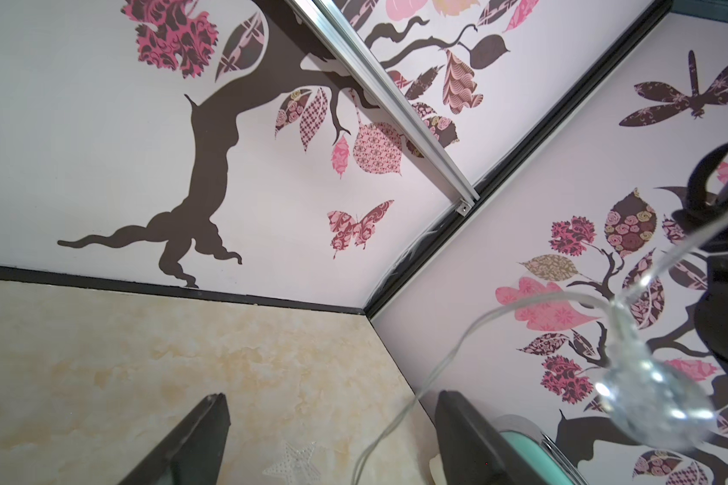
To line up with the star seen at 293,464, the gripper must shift left.
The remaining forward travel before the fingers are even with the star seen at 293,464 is 0.159 meters.
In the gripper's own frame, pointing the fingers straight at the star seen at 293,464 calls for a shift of 0.048 meters to the left and 0.328 meters down.
